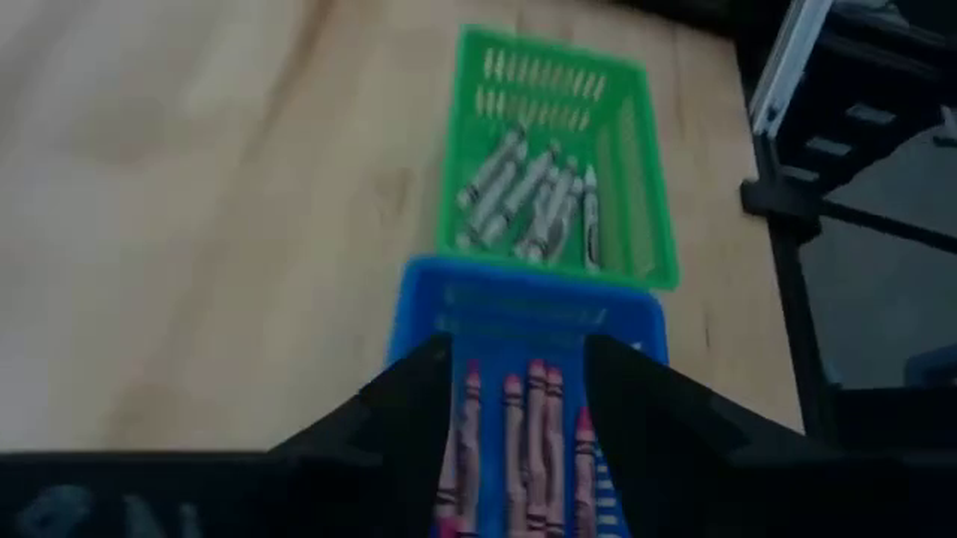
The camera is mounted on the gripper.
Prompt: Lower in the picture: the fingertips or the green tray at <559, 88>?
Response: The fingertips

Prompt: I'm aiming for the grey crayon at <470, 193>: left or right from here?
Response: left

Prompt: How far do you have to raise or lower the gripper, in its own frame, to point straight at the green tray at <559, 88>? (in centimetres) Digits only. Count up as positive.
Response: 6.1

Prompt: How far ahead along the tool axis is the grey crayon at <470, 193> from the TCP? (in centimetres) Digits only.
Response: 17.7

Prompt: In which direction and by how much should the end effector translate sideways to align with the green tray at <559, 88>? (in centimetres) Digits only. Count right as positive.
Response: 3.6

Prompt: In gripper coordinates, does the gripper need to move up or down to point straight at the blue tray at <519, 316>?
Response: down

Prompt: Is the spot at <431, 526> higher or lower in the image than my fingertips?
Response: Lower

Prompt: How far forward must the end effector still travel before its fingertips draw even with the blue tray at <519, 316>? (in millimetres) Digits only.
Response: 106

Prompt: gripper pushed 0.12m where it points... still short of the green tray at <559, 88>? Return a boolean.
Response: True

